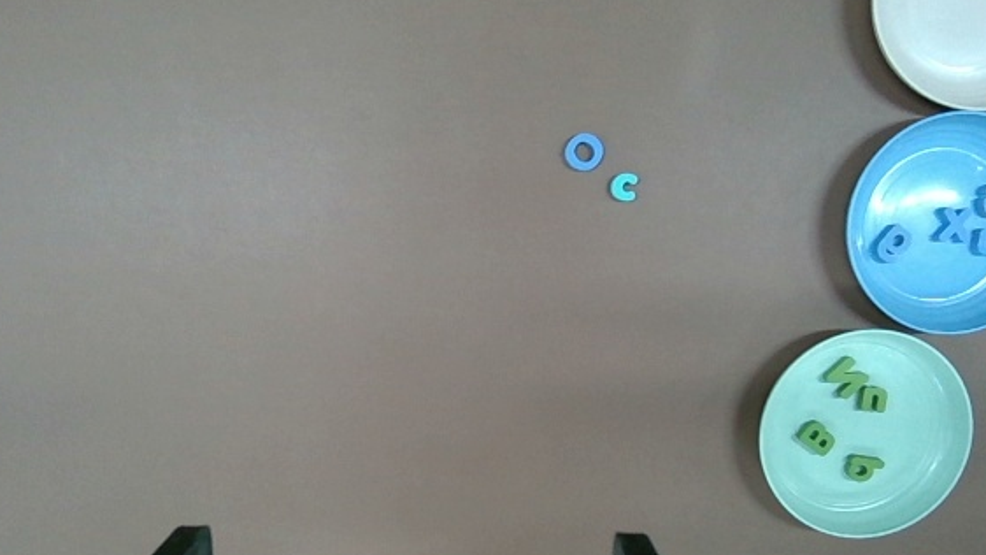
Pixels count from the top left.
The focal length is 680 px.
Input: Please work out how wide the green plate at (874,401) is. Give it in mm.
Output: 194 mm.
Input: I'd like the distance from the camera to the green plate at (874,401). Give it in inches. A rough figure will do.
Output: 25 in.
